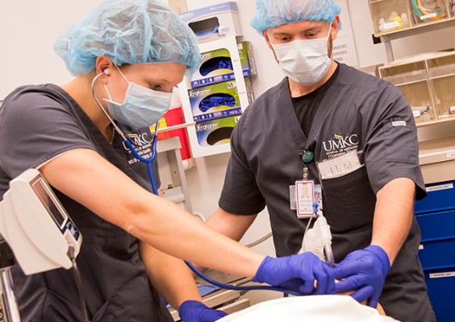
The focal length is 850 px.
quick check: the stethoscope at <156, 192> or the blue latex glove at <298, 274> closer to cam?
The blue latex glove
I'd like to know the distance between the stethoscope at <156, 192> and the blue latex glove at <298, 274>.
0.44 m
